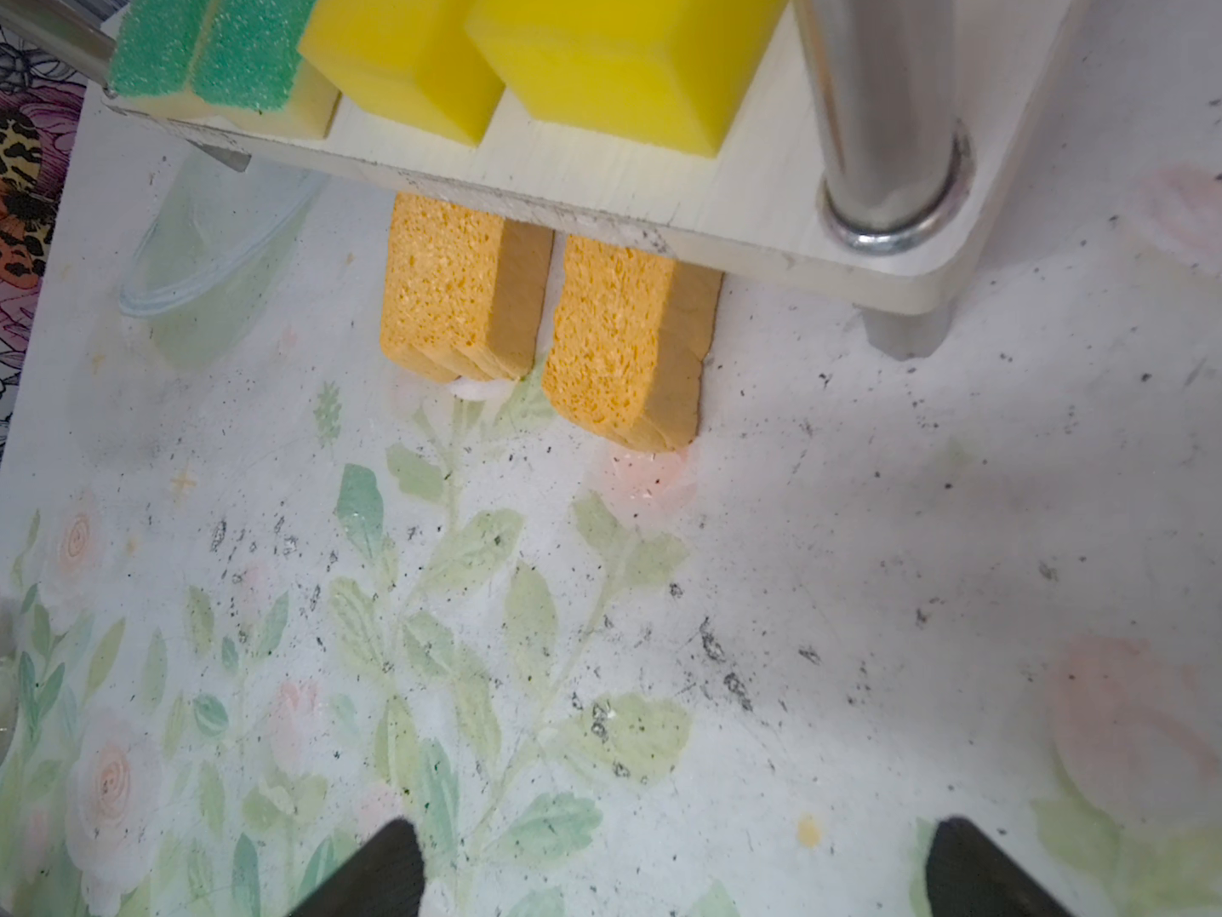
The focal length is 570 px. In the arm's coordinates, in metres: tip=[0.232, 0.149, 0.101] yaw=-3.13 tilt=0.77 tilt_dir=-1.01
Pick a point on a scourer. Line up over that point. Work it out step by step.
Scourer: at (636, 300)
Where the gripper would land: (806, 747)
Offset right in the picture ~ -0.044 m
Offset up in the picture ~ 0.135 m
Picture right, in the arm's axes = (cos(yaw), sin(yaw)) = (cos(-3.13), sin(-3.13)) = (-1.000, -0.012)
Picture up, in the arm's axes = (-sin(yaw), cos(yaw)) = (0.012, -1.000)
Move = offset right * picture right + offset up * picture up = -0.044 * (-1.000, -0.012) + 0.135 * (0.012, -1.000) = (0.046, -0.134) m
Target = tip + move = (0.232, 0.149) + (0.046, -0.134) = (0.278, 0.015) m
Distance to move = sqrt(0.046**2 + (-0.134)**2) = 0.142 m
Already lined up (within 0.02 m)? 0.142 >= 0.02, so no
